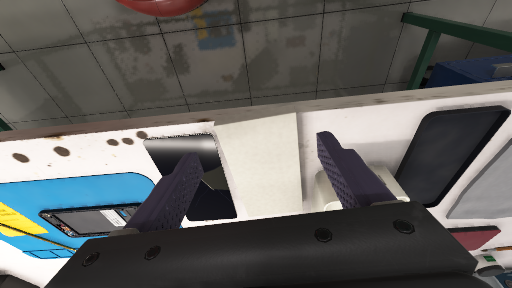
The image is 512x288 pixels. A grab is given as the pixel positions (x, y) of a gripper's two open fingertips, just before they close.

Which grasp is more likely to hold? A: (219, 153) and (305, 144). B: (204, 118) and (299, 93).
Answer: A

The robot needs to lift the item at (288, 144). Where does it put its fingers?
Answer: [[231, 182], [305, 157]]

